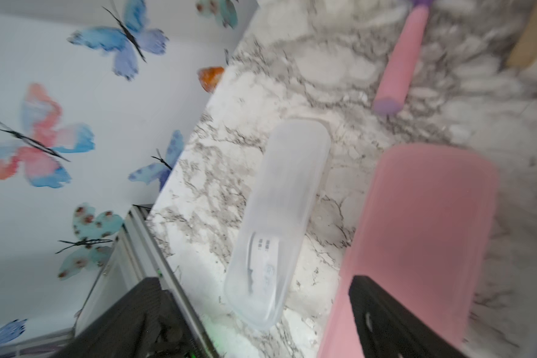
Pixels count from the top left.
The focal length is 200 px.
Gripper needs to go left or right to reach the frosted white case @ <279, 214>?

I'd say right.

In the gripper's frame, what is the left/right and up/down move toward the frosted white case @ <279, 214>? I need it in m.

It's 0.034 metres to the right and 0.060 metres down.

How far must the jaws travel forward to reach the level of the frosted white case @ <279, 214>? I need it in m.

About 0.135 metres, forward only.

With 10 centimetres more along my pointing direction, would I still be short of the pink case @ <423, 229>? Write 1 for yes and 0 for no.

0

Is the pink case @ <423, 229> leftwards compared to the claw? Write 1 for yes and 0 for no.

0

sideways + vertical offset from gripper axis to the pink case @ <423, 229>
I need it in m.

The alignment correction needed for the pink case @ <423, 229> in the gripper frame is 0.140 metres to the right and 0.023 metres down.

